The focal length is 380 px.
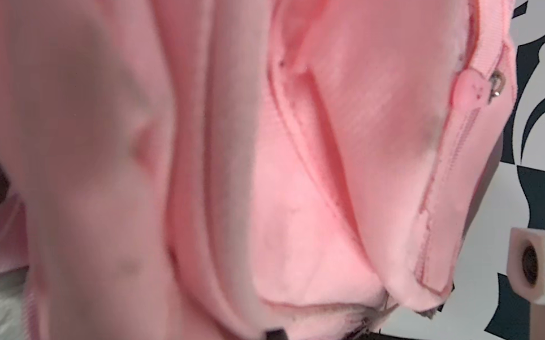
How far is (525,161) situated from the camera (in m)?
0.59

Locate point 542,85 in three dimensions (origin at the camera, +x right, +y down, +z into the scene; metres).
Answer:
(0.389, -0.118, 0.568)

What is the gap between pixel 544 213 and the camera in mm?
597

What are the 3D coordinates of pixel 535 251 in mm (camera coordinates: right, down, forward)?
(119, 34, 185)

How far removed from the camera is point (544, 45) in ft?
1.83

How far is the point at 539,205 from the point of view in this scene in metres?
0.60

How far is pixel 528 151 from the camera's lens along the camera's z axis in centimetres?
59.1

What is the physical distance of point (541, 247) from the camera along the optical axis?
18.1 cm

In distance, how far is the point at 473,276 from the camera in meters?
0.66

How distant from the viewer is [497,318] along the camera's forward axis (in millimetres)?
653

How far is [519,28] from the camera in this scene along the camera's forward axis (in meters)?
0.57
